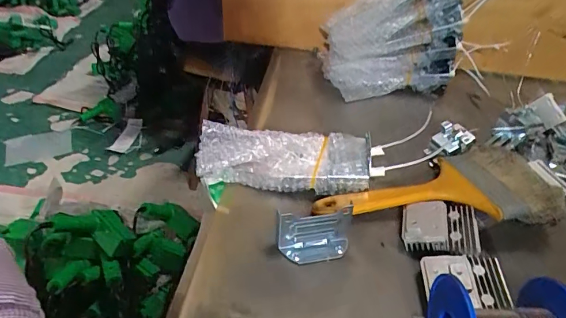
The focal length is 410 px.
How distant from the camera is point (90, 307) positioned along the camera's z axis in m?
0.879

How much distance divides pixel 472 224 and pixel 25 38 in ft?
6.108

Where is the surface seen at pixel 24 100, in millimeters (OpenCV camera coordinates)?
(-1031, -233, 1622)

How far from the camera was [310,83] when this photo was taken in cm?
59.5

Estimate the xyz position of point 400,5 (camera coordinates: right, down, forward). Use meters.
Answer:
(0.140, -0.182, 0.482)

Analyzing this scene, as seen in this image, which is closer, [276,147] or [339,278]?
[339,278]

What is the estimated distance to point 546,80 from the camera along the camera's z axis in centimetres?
56.9

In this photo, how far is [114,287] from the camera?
2.867ft

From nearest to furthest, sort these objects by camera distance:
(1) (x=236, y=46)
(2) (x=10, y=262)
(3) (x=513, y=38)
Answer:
(2) (x=10, y=262), (3) (x=513, y=38), (1) (x=236, y=46)

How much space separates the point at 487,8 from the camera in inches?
19.96

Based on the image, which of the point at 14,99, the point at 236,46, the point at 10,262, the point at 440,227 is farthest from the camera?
the point at 14,99

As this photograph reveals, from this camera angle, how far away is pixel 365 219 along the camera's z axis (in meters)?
0.342

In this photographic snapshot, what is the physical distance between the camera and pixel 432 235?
0.312 metres

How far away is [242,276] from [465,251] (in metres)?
0.169

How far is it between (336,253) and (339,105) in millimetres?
237

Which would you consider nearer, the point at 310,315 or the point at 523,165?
the point at 310,315

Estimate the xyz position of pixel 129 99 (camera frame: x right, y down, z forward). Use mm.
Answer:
(-627, -244, 1665)

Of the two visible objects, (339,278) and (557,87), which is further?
(557,87)

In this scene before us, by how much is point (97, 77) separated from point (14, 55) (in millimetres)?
343

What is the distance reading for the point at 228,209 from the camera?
1.125 feet

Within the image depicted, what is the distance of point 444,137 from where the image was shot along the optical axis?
0.412 m

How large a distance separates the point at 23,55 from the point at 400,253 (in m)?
1.828

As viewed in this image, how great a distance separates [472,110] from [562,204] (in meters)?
0.192
